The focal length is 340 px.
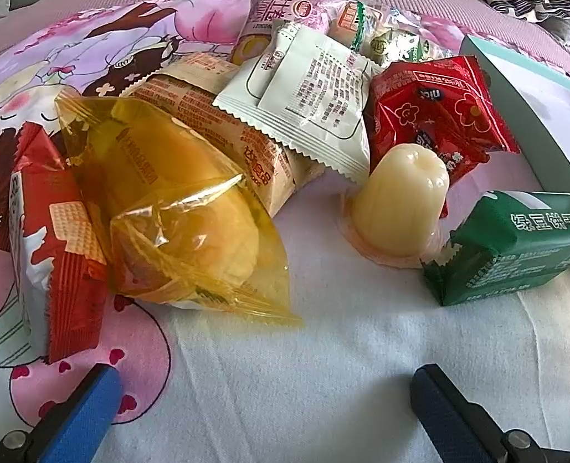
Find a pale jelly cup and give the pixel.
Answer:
(402, 201)

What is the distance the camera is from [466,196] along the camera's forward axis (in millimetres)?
153

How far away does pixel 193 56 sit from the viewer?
5.56 inches

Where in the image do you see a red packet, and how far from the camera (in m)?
(438, 116), 0.136 m

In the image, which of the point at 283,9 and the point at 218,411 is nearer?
the point at 218,411

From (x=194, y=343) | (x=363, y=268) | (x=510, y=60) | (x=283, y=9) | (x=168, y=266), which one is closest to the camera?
(x=168, y=266)

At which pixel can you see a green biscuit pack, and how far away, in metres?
[515,243], 0.091 metres

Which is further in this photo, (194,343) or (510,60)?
(510,60)

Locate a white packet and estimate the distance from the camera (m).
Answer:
[311,89], 0.125 m

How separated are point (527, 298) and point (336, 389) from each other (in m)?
0.096

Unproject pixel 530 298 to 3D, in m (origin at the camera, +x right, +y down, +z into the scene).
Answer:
(0.110, 0.026, 0.120)

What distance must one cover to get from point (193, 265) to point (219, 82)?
8.3 cm

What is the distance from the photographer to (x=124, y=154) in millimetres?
95

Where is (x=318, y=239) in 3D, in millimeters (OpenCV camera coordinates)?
(13, 3, 133)

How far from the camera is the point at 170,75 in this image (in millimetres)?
131

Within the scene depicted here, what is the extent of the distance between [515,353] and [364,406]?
0.068 metres

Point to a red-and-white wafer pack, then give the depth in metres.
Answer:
(56, 243), 0.084 metres

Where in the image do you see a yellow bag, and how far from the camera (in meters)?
(178, 216), 0.084 meters

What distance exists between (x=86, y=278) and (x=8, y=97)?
0.235m

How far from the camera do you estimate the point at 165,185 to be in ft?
0.284

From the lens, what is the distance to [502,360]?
10.3cm

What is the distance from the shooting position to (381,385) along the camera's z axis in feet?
0.326

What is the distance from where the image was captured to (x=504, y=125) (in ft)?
0.426
